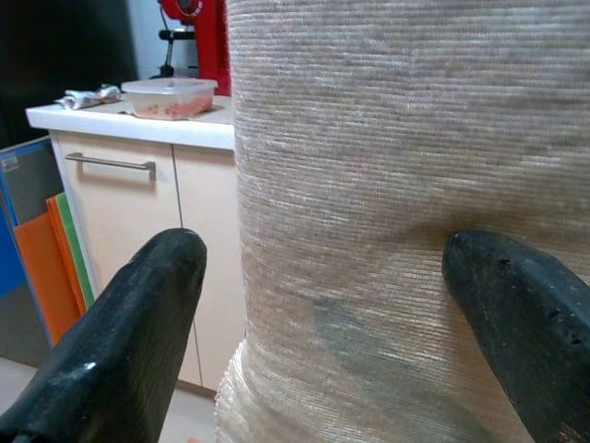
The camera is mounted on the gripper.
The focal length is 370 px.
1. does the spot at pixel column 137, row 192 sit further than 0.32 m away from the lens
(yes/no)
yes
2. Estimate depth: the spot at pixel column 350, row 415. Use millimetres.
approximately 146 mm
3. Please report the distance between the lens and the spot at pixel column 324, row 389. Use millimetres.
approximately 147 mm
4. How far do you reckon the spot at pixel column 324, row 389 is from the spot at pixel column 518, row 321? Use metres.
approximately 0.096 m
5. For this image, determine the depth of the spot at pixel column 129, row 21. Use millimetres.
approximately 1053 mm
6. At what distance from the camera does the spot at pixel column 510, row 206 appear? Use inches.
approximately 3.6 in
